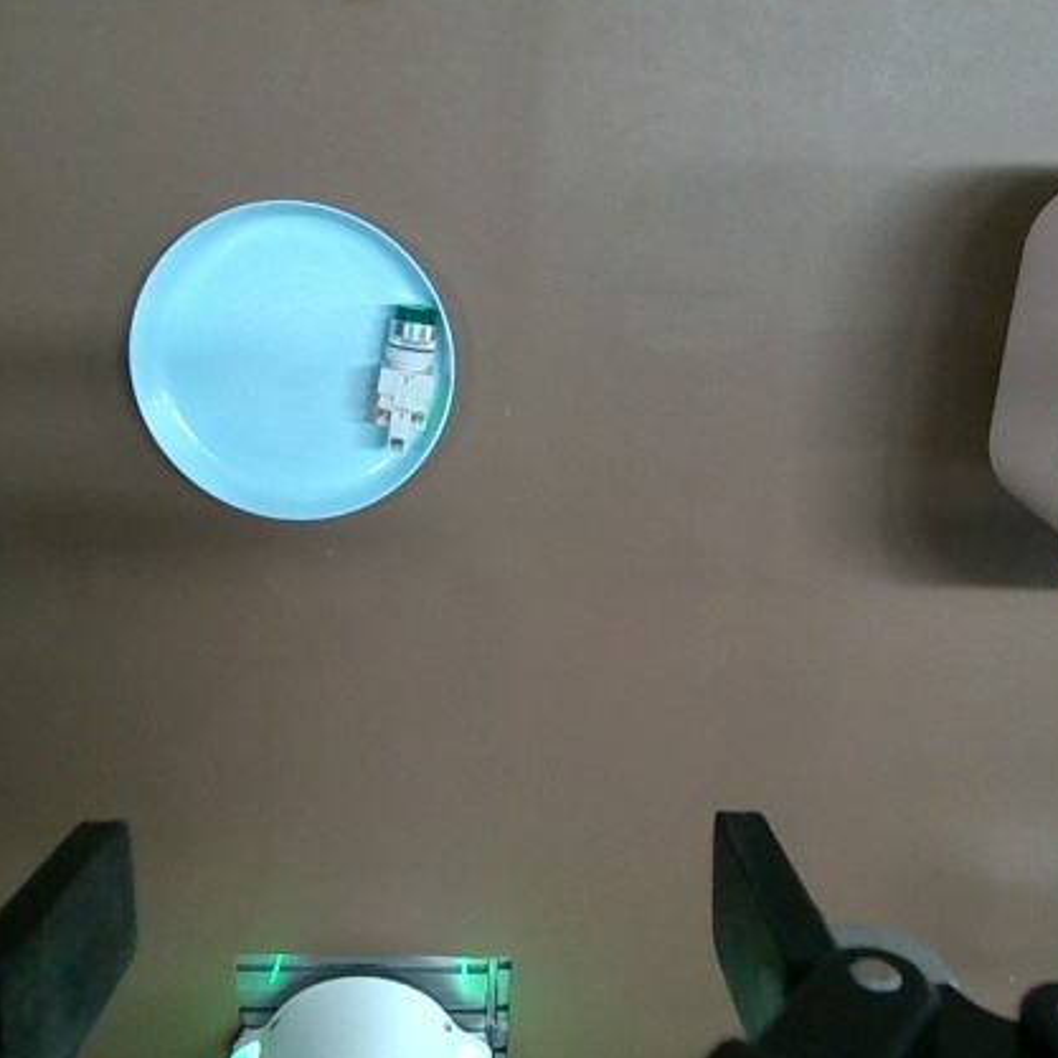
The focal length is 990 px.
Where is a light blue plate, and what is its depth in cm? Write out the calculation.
Location: (260, 318)
Edges: (130, 360), (452, 360)
Span in the image = 452 - 130 = 322 px
Physical span: about 18.5 cm
Distance = focal length * physical span / span in the image = 990 * 18.5 / 322 = 56.9 cm
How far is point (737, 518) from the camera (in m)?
0.61
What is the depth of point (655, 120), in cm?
54.3
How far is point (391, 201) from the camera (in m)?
0.55
